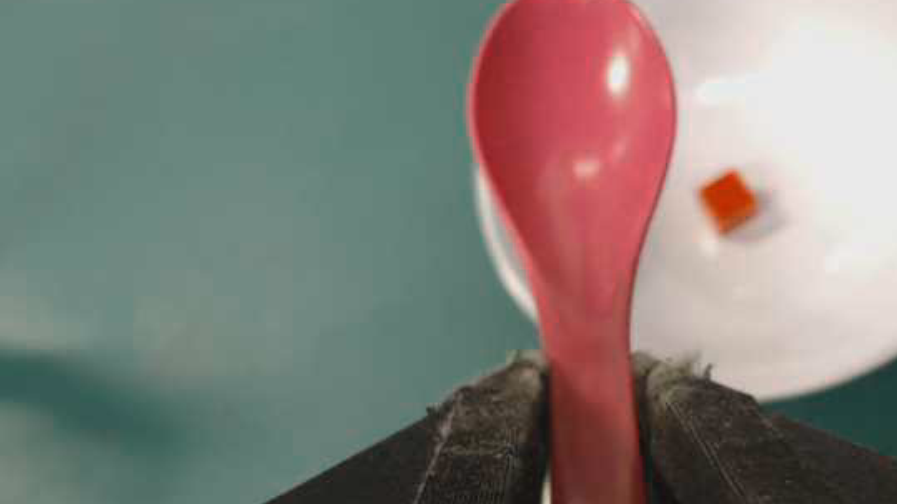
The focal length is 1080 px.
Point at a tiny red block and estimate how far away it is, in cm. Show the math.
Location: (728, 200)
Edge pixels: (715, 178), (744, 225)
Size in the image = √((744 − 715)² + (225 − 178)²) = 55 px
Actual size ≈ 1.9 cm
Depth = focal length × actual size / size in the image = 1080 × 1.9 / 55 = 37.3 cm
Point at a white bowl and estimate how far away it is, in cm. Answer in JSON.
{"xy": [882, 291], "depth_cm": 31.6}
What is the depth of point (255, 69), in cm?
43.7
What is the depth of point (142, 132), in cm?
44.0
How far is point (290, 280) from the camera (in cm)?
40.0
